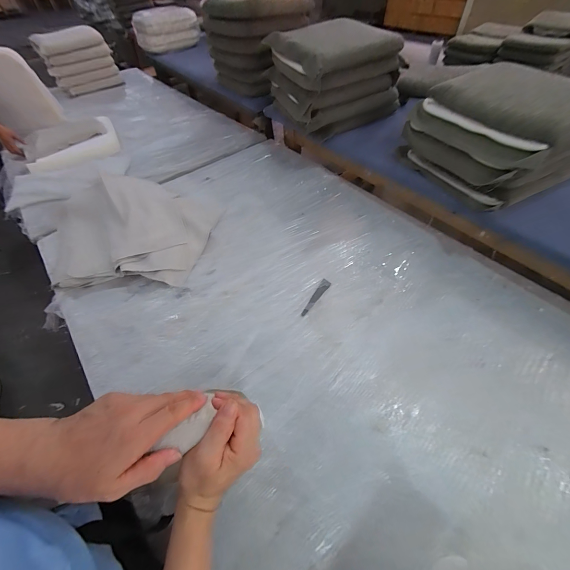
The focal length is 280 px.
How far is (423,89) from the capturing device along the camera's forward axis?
1.321 m

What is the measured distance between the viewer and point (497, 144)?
0.787 meters

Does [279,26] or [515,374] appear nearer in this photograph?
[515,374]

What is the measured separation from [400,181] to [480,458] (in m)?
0.956

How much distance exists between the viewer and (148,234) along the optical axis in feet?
3.296

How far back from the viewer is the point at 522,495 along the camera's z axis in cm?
56.0

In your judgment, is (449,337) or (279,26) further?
(279,26)

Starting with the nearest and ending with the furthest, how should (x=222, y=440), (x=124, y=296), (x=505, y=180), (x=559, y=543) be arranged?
(x=222, y=440), (x=559, y=543), (x=505, y=180), (x=124, y=296)

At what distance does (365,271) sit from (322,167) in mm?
702

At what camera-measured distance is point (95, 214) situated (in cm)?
112.1

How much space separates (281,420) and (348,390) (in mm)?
181

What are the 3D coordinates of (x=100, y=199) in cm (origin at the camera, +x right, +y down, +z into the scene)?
(-75.5, -35.0, 113.9)

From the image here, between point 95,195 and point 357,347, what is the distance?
1.201 metres

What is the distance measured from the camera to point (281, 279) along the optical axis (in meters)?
0.942

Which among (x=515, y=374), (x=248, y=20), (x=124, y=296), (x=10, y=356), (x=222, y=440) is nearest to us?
(x=222, y=440)

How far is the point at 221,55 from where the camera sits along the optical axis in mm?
1559

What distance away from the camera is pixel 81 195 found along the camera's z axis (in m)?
1.224

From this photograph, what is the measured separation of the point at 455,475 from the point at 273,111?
66.04 inches

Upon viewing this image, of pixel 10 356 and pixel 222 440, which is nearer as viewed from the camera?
pixel 222 440

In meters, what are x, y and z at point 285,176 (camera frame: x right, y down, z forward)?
(0.003, -0.518, 1.328)

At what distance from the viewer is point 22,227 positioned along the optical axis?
121.3 centimetres

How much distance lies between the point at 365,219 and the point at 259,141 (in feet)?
2.803

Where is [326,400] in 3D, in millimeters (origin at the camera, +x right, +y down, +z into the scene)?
(103, 288, 695)
